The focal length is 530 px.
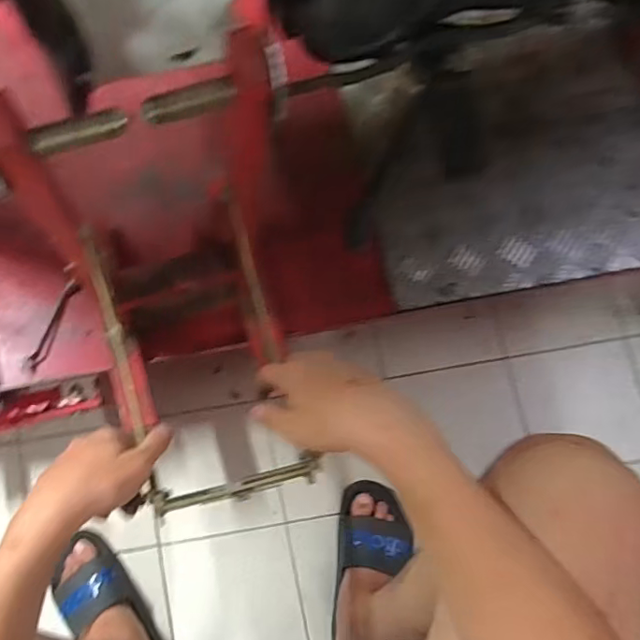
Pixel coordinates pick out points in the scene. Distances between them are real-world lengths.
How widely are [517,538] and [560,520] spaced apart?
5.5 centimetres

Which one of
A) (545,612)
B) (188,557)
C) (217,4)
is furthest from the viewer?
(188,557)

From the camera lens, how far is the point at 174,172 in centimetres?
75.2

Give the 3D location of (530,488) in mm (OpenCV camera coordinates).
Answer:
(145, 125, 396)

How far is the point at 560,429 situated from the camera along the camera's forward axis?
907mm

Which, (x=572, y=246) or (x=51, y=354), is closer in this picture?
(x=51, y=354)

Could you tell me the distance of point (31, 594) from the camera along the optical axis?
0.957 ft

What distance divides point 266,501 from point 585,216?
580 mm

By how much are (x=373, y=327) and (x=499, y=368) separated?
0.21m

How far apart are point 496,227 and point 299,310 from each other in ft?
0.94

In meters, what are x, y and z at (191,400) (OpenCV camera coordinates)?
(-0.216, 0.139, 0.849)

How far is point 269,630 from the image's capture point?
0.72m

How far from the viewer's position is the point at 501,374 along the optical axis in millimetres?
930

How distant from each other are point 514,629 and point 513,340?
0.66 metres

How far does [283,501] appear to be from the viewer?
31.14 inches

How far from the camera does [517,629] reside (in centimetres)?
31.8

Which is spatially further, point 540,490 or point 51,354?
point 51,354

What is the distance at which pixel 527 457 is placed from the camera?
16.56 inches

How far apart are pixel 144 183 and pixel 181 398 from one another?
1.091 ft

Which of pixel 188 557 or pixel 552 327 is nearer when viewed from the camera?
pixel 188 557

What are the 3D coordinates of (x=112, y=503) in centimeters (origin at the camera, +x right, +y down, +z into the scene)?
(-14.4, 12.9, 33.6)

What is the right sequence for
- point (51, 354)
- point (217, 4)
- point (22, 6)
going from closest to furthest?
point (22, 6) → point (217, 4) → point (51, 354)

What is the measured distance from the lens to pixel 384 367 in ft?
2.93
